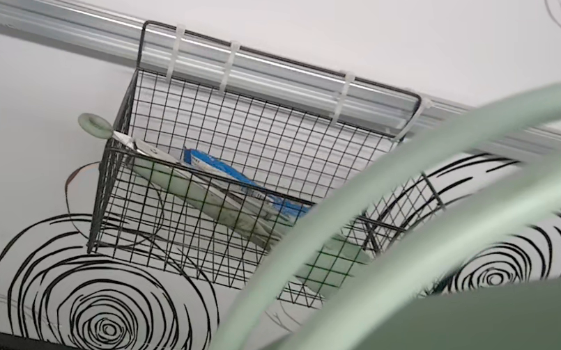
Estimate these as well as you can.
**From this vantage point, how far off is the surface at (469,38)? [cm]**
47.7 cm.

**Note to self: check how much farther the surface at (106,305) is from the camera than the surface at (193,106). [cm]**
14.6 cm.

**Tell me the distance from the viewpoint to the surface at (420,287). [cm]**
7.4 cm.

